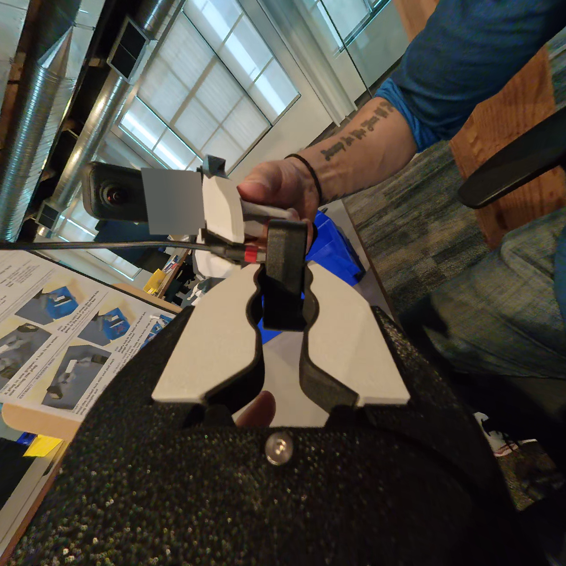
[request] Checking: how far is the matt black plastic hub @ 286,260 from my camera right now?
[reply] Looks like 4.8in.
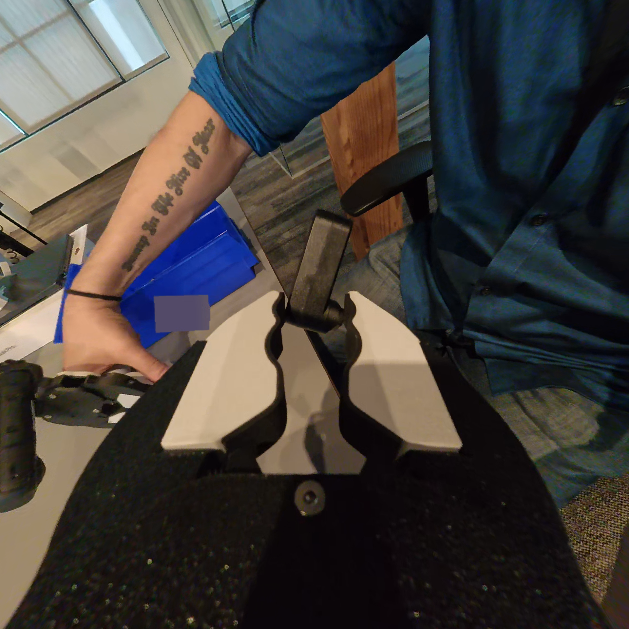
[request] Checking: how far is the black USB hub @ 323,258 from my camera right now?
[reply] Looks like 5.0in.
